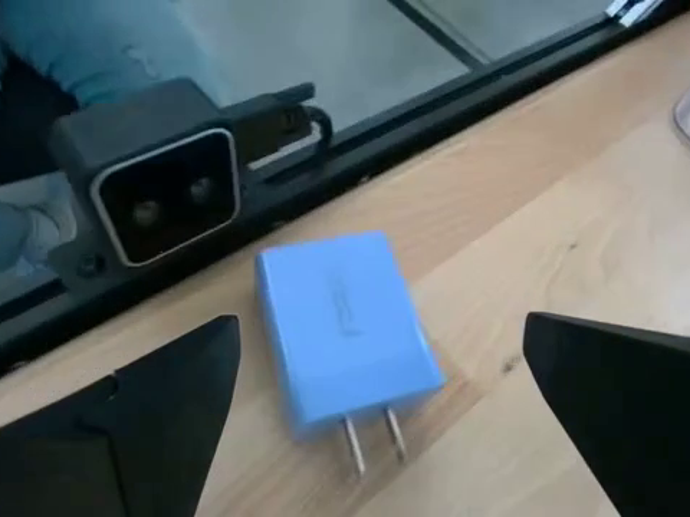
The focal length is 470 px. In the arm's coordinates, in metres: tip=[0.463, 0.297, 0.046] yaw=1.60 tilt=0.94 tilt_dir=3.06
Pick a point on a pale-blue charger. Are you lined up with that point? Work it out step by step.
Pale-blue charger: at (347, 326)
Going straight down, the gripper lands at: (366, 375)
Offset right in the picture ~ -0.006 m
Offset up in the picture ~ 0.014 m
Picture right, in the arm's axes = (cos(yaw), sin(yaw)) = (cos(1.60), sin(1.60)) = (-0.029, 1.000)
Picture up, in the arm's axes = (-sin(yaw), cos(yaw)) = (-1.000, -0.029)
Move = offset right * picture right + offset up * picture up = -0.006 * (-0.029, 1.000) + 0.014 * (-1.000, -0.029) = (-0.014, -0.006) m
New position = tip + move = (0.463, 0.297) + (-0.014, -0.006) = (0.449, 0.291) m
Distance to move = sqrt((-0.014)**2 + (-0.006)**2) = 0.015 m
Lined up (within 0.02 m)? 0.015 < 0.02, so yes
